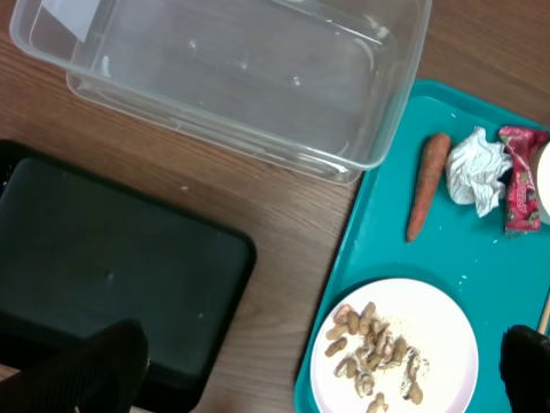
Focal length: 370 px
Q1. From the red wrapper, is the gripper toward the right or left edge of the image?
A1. left

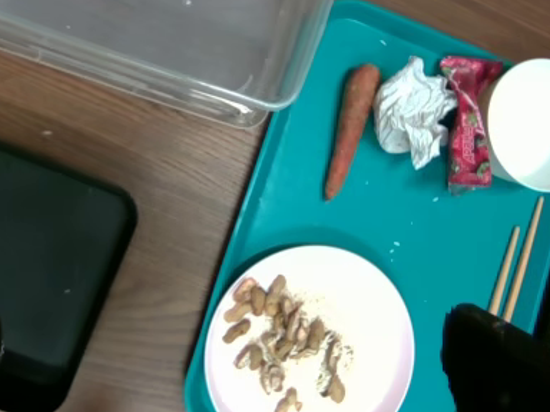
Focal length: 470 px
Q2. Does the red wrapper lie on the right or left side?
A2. right

